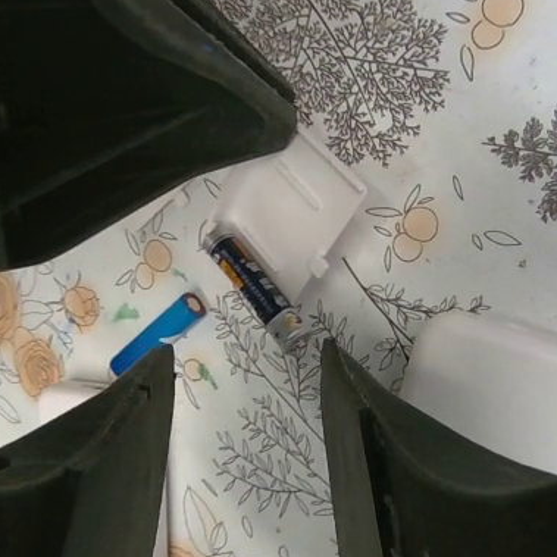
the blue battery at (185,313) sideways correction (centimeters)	2 to the left
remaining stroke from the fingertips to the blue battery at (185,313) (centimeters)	4
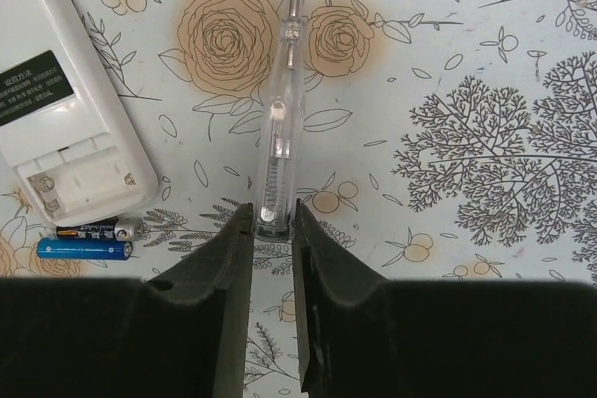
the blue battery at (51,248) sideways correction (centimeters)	10 to the left
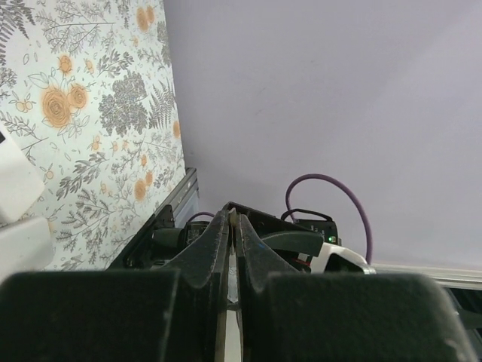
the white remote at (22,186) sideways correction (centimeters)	20 to the left
